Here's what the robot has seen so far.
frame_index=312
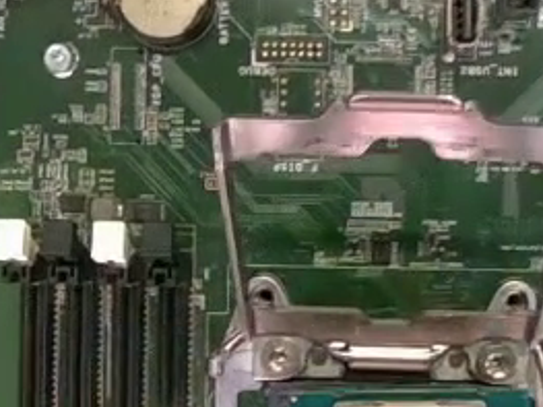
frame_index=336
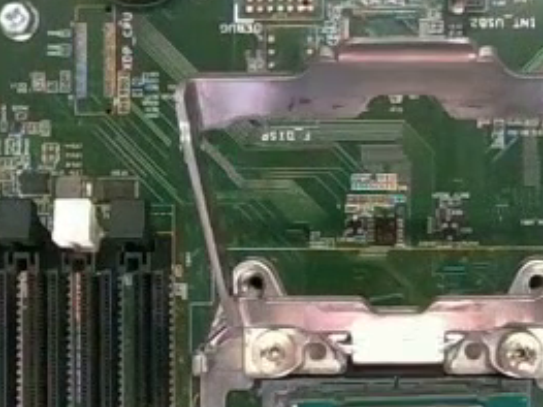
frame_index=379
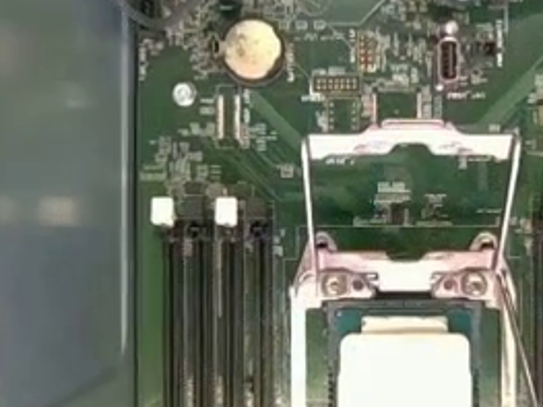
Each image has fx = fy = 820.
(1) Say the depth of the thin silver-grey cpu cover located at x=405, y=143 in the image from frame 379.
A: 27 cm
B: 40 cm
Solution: A
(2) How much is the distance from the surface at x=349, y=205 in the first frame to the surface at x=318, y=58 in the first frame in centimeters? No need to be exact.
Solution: 3 cm
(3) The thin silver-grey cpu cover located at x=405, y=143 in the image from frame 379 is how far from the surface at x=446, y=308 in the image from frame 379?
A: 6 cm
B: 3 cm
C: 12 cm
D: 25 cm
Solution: A
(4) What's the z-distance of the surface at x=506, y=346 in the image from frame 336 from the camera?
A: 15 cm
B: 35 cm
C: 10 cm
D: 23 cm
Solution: A
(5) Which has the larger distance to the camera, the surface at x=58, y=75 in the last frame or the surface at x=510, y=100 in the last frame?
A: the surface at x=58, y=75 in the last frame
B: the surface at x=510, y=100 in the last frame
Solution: B
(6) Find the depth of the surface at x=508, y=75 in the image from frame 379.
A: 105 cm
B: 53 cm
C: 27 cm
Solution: C
